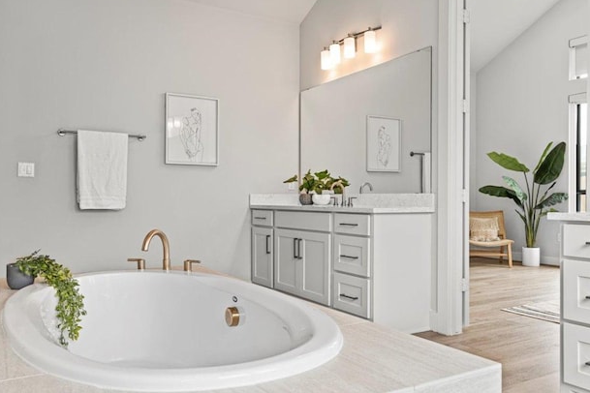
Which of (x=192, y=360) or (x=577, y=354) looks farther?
(x=192, y=360)

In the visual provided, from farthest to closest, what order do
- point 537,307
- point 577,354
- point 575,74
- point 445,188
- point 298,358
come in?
point 575,74
point 537,307
point 445,188
point 577,354
point 298,358

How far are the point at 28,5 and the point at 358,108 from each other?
253cm

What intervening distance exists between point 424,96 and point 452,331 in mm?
1528

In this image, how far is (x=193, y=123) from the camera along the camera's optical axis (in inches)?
167

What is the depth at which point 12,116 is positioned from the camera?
11.7 feet

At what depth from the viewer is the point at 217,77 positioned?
4379mm

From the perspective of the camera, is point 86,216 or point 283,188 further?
point 283,188

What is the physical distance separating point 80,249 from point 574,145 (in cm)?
569

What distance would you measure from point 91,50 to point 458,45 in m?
2.64

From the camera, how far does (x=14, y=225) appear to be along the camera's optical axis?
11.7ft

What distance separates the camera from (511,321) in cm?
356

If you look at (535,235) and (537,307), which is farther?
(535,235)

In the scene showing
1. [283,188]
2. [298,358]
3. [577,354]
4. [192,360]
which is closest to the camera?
[298,358]

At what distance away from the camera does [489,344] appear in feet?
9.83

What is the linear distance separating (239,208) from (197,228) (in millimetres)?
432

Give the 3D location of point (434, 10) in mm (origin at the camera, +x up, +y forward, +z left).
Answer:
(1211, 3339, -906)

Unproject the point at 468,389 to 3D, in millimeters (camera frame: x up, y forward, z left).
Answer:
(-453, 1203, -406)

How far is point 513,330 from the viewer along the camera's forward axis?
3.32 m

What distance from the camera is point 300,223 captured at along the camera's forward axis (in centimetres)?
379

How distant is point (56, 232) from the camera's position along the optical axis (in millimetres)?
3712

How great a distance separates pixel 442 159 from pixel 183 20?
2414 mm

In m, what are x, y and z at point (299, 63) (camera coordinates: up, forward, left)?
(1.26, 4.84, -0.05)
